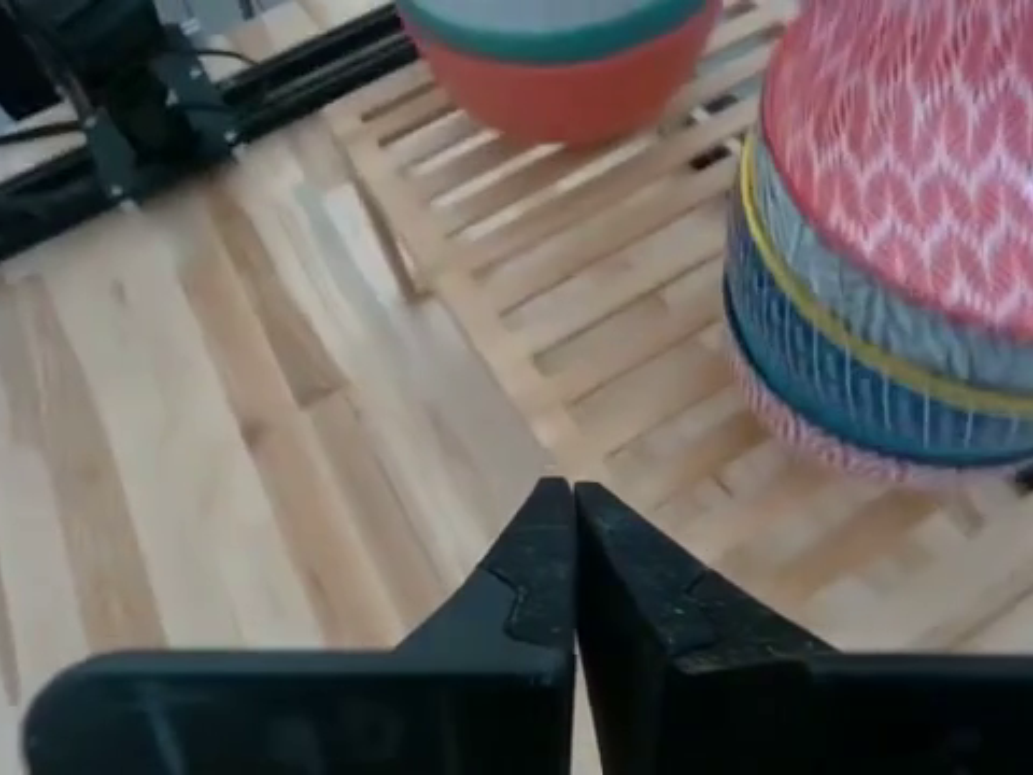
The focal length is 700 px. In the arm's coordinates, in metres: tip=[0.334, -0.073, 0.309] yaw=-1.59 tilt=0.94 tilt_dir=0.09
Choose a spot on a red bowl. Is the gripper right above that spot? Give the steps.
Red bowl: at (984, 149)
Where the gripper would land: (619, 741)
Gap right in the image ≈ 0.090 m
Gap up in the image ≈ 0.081 m
Image right, in the arm's axes = (cos(yaw), sin(yaw)) = (cos(-1.59), sin(-1.59)) = (-0.019, -1.000)
Image up, in the arm's axes = (-sin(yaw), cos(yaw)) = (1.000, -0.019)
Move = gap right × image right + gap up × image up = 0.090 × (-0.019, -1.000) + 0.081 × (1.000, -0.019) = (0.079, -0.092) m
Goal = tip + move = (0.334, -0.073) + (0.079, -0.092) = (0.413, -0.165) m
Distance to move = √(0.079² + (-0.092)²) = 0.121 m
Lined up (within 0.02 m)? 0.121 ≥ 0.02, so no
